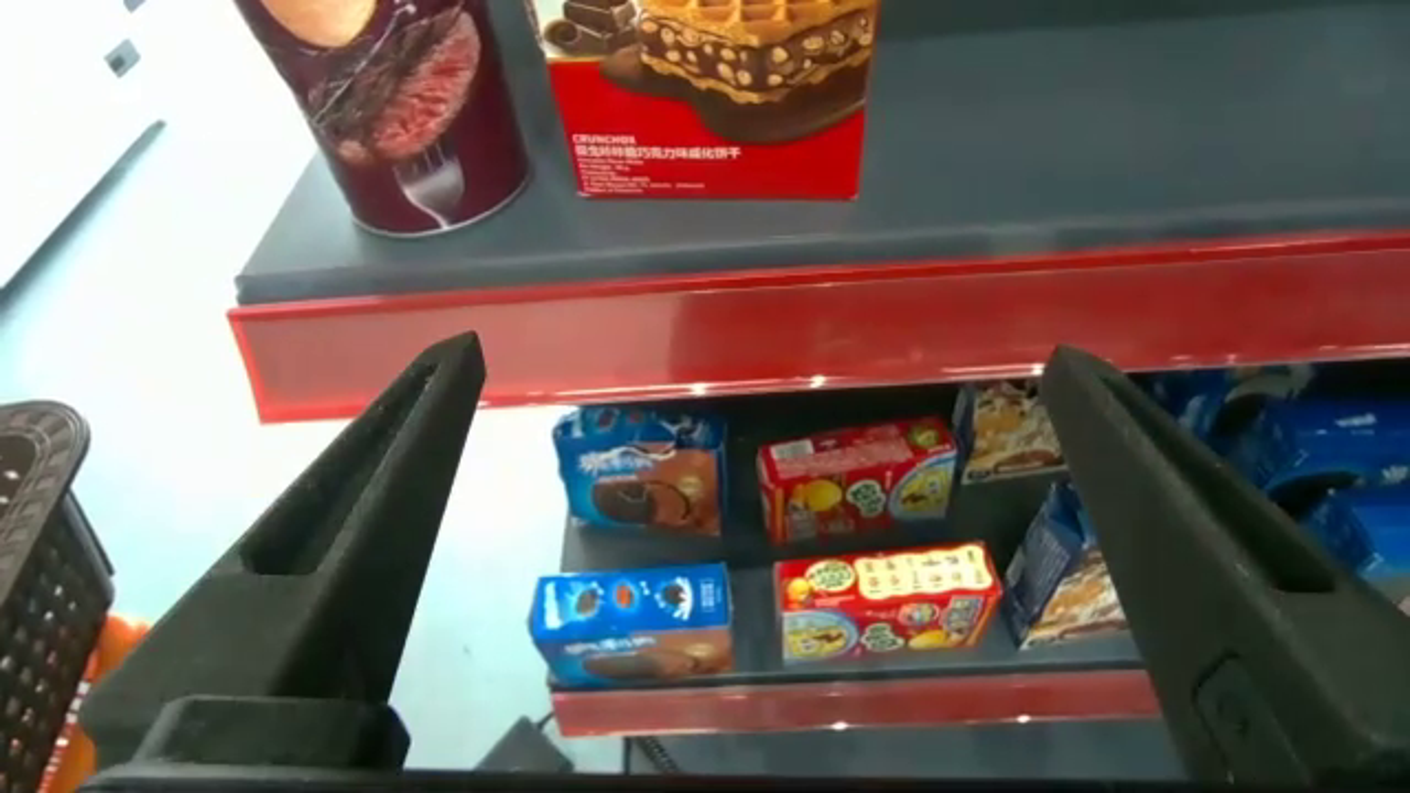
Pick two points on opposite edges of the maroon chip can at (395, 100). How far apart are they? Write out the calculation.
Actual size: about 5.8 cm
Edges: (308, 123), (500, 73)
Size in pixels = sqrt((500 - 308)^2 + (123 - 73)^2) = 198 px
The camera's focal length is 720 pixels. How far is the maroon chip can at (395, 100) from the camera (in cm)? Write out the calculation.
Distance from the camera = focal length * actual size / size in pixels = 720 * 5.8 / 198 = 21.1 cm
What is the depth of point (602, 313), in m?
0.22
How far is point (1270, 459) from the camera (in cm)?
50.7
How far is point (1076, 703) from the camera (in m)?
0.51
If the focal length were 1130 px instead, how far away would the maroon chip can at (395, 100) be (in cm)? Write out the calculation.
Distance from the camera = focal length * actual size / size in pixels = 1130 * 5.8 / 198 = 33.1 cm
